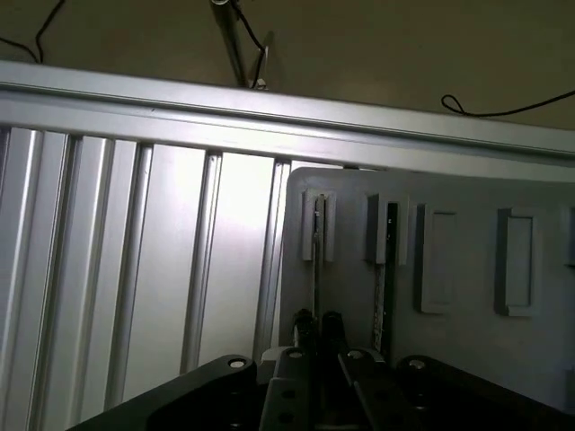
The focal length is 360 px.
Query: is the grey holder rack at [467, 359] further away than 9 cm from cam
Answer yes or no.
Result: Yes
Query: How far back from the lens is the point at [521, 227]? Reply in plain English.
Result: The camera is separated from the point at [521, 227] by 19.0 cm.
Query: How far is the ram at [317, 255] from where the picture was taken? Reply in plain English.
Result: From the lens, the ram at [317, 255] is about 17.7 cm away.
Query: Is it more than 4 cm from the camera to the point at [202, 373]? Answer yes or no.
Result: Yes
